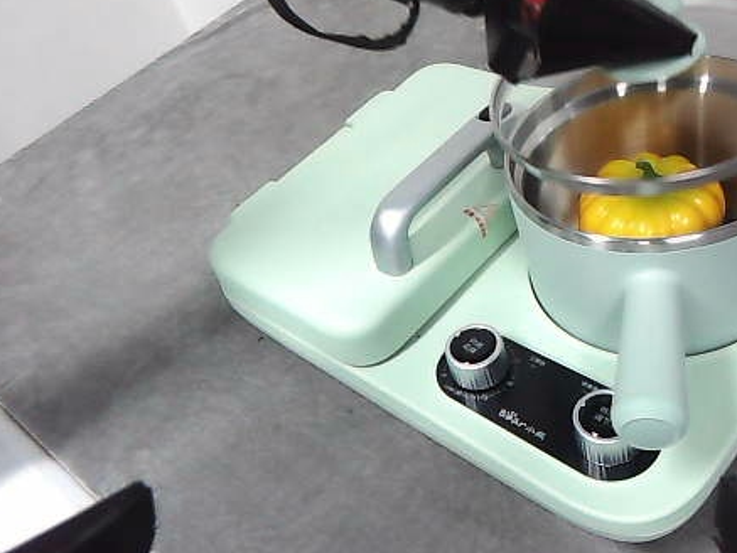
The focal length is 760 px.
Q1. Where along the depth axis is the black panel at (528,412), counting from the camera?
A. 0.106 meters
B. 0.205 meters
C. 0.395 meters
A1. C

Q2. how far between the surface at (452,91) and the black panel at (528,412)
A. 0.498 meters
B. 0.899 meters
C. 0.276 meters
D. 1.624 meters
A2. C

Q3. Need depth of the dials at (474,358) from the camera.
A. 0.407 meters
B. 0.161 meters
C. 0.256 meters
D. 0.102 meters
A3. A

